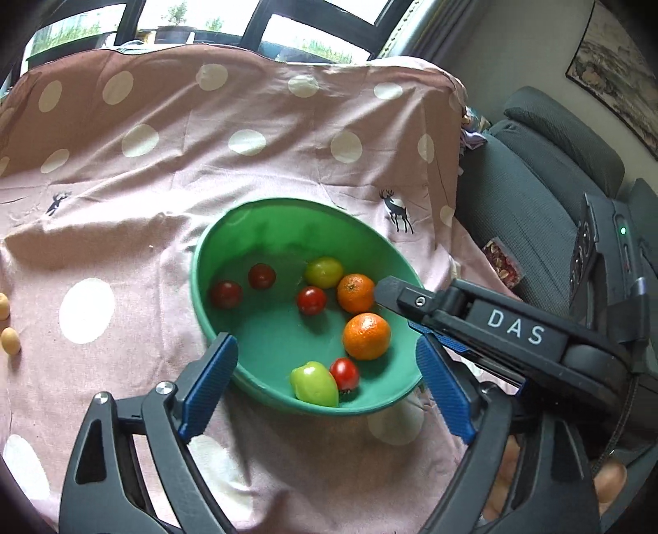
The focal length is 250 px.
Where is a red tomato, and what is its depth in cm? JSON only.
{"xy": [311, 299], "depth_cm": 24.0}
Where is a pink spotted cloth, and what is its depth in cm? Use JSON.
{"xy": [133, 143], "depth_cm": 27.7}
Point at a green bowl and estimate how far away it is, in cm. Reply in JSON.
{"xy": [284, 234], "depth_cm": 26.4}
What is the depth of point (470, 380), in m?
0.075
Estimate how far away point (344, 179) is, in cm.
45.9
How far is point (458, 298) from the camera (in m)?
0.083
